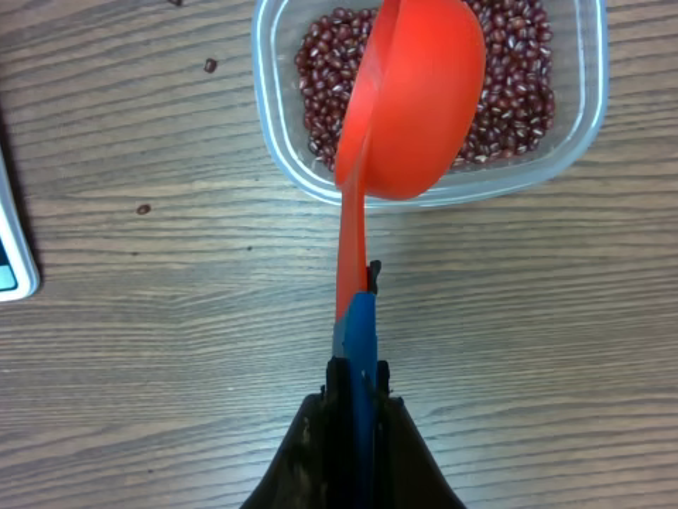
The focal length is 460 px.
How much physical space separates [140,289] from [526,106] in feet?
0.864

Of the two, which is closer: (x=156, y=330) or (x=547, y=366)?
(x=547, y=366)

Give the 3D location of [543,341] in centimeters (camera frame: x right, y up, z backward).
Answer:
(13.5, -5.7, -29.3)

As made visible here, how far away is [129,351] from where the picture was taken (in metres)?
0.322

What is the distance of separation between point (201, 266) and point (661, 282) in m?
0.298

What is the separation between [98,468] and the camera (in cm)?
34.1

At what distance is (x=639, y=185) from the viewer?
0.271m

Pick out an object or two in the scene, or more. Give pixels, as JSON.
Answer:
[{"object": "orange scoop", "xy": [407, 98]}]

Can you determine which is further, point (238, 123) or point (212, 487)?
point (212, 487)

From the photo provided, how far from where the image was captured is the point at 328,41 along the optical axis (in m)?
0.248

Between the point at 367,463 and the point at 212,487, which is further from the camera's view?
the point at 212,487

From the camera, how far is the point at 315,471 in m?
0.062

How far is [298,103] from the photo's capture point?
0.252 m

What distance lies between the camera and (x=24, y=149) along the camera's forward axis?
30.3 cm

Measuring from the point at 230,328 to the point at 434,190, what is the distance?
17.2 cm

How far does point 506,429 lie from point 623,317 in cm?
10.8

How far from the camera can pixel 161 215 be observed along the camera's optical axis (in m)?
0.303

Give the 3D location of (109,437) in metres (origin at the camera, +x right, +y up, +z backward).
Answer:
(-0.162, -0.130, -0.335)
